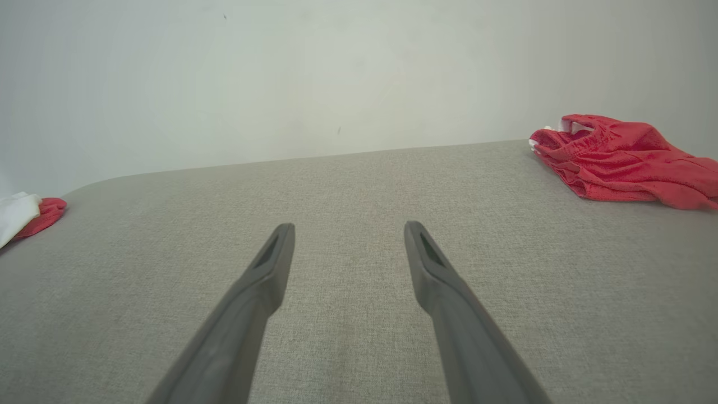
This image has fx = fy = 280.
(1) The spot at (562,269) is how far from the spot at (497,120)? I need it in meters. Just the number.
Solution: 0.470
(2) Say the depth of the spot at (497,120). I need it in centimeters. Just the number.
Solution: 57.5
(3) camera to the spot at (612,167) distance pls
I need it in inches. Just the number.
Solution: 10.8
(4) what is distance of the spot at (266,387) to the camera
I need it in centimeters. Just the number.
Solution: 16.7
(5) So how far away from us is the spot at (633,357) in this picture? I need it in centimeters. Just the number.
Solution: 15.1
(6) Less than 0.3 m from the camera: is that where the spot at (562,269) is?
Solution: yes
